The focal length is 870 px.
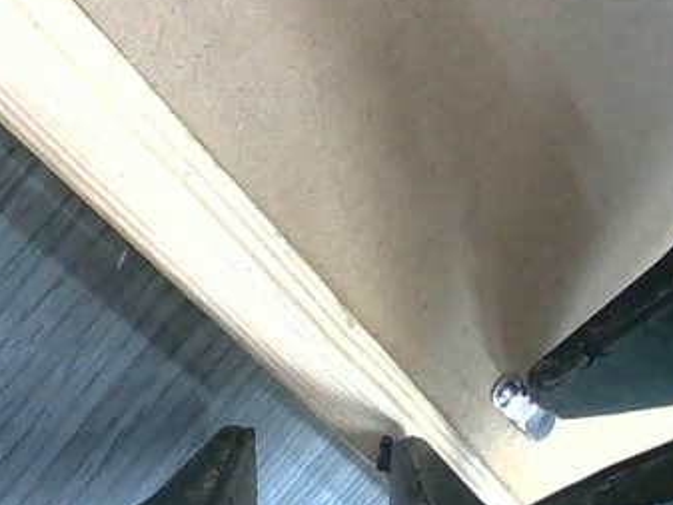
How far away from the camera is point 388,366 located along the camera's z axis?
14.7 centimetres

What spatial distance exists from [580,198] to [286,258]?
0.232 feet

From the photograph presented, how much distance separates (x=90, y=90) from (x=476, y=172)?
0.240 feet

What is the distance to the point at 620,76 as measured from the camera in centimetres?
16.8

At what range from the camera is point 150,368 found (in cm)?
13.9

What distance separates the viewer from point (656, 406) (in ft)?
0.529

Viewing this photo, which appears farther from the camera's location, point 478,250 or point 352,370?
point 478,250

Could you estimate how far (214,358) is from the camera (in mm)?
145

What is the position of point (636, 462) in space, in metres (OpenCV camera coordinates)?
(0.047, 0.033, 0.134)

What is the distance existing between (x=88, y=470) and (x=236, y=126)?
6.1cm

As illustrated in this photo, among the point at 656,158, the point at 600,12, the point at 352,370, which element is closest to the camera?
the point at 352,370

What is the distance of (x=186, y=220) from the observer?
11.8cm

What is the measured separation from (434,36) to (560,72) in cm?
3.0

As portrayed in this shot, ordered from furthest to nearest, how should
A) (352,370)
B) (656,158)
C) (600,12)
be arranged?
(656,158) > (600,12) > (352,370)

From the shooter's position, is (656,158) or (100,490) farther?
(656,158)

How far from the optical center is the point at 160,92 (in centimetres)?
12.2

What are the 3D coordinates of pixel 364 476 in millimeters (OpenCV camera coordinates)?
(6, 46, 174)

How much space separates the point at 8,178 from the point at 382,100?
0.058 meters

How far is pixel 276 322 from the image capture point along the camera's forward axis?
129 millimetres

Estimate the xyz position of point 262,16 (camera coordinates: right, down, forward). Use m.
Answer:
(-0.011, -0.033, 0.127)

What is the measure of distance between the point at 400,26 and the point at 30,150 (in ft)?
0.198

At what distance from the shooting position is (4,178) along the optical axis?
118mm

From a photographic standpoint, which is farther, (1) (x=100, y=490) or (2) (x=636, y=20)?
(2) (x=636, y=20)
